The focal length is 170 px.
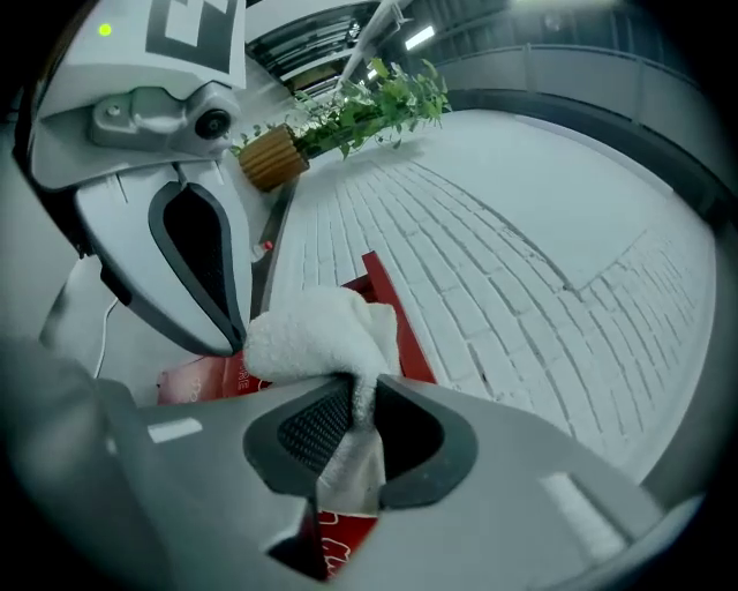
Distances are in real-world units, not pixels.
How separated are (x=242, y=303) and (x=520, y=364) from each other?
429 millimetres

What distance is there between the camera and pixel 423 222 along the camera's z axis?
57.4cm

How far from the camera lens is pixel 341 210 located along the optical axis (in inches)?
32.67

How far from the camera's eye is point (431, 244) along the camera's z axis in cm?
50.3

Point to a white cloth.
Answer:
(317, 336)

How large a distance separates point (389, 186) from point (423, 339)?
2.611 ft

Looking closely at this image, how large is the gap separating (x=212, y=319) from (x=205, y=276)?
0.036 m

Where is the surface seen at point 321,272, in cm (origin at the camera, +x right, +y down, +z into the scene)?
(-16.1, -5.6, 60.1)

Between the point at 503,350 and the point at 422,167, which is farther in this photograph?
the point at 422,167

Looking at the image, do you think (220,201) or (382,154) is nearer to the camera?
(220,201)

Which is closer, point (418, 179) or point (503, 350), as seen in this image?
point (503, 350)

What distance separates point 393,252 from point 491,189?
0.509 meters

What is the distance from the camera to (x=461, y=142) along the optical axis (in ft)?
3.188

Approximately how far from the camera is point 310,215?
93.4 centimetres

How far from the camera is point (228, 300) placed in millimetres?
81

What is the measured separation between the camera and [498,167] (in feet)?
2.097

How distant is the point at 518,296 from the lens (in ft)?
1.071

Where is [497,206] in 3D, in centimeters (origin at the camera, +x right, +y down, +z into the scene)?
(46.8, -29.6, 50.0)
